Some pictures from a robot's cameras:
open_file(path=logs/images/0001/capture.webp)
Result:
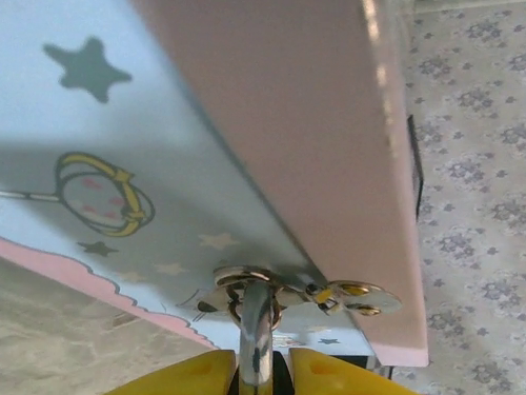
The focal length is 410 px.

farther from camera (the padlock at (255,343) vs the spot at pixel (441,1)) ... spot at pixel (441,1)
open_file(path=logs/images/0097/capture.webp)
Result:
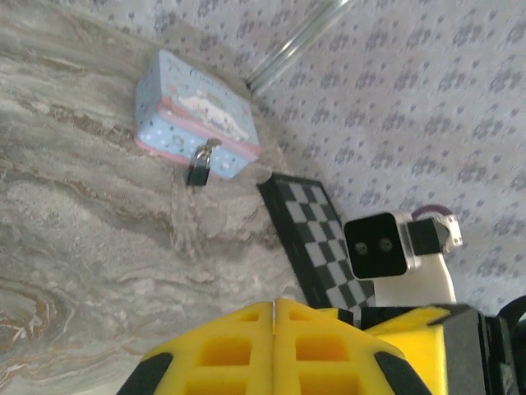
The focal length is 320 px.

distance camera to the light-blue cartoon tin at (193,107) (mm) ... 437
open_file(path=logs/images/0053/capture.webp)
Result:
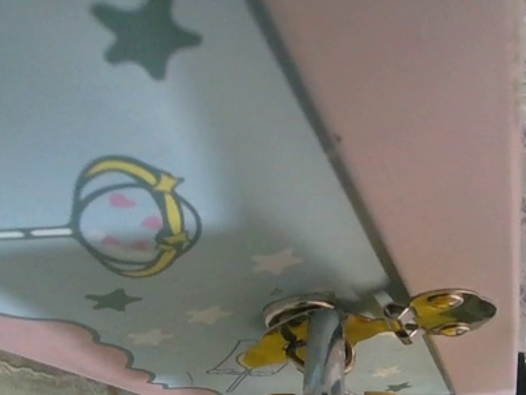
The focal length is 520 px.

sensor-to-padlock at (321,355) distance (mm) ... 72
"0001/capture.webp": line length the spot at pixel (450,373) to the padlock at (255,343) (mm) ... 569
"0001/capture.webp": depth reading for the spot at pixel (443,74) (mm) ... 661
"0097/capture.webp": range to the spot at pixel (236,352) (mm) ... 72
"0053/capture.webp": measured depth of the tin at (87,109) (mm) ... 47
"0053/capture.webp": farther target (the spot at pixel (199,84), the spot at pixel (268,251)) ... spot at pixel (268,251)
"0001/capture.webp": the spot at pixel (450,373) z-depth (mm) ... 538
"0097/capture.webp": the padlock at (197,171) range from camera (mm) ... 460
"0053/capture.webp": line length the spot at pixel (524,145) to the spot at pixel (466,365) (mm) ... 683
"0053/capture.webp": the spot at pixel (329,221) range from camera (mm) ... 62
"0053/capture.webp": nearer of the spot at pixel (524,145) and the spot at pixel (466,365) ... spot at pixel (466,365)
